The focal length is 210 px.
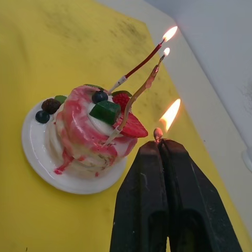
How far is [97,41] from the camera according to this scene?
0.40 m

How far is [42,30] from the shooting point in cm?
32.3

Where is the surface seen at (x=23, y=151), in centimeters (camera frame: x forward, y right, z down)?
(21.3, -10.1, 2.6)

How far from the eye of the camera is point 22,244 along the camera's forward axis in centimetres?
17.5

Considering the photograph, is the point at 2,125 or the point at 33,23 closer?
the point at 2,125

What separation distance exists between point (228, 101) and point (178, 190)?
0.71 meters

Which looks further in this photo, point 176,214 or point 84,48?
point 84,48

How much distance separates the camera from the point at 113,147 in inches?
7.52

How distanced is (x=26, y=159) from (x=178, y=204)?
0.19 meters

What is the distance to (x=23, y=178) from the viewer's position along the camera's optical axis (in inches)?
7.93

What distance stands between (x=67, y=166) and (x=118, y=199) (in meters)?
0.15

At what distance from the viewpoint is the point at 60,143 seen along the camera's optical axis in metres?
0.20

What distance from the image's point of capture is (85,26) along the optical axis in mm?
399

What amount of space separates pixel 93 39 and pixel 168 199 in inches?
15.12

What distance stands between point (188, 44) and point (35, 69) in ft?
2.33

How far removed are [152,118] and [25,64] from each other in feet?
0.69

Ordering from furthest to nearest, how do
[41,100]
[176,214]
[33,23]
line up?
[33,23]
[41,100]
[176,214]

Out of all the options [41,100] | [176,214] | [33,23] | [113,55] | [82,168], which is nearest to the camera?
[176,214]

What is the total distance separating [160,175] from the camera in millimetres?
69

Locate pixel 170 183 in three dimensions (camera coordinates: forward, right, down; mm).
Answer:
(68, 15, 19)

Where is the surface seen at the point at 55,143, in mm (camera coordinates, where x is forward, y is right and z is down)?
(203, -67, 16)

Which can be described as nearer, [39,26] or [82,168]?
[82,168]

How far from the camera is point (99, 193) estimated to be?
236 mm
